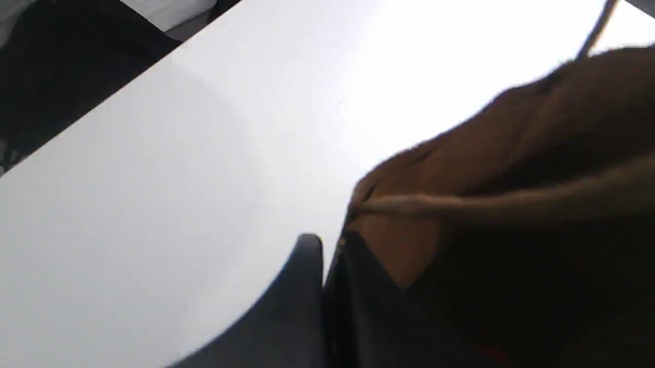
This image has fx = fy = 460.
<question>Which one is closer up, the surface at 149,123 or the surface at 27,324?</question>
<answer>the surface at 27,324</answer>
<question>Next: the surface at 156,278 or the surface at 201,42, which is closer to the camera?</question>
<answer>the surface at 156,278</answer>
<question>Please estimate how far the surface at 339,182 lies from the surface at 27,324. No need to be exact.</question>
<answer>256 millimetres</answer>
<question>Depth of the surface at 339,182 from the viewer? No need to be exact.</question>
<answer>408 millimetres</answer>
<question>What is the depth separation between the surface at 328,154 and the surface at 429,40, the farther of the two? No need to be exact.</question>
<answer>83 millimetres</answer>
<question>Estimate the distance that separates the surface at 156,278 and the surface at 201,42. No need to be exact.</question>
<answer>236 millimetres</answer>
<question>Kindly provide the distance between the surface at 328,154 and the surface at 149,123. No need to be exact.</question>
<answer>162 millimetres</answer>
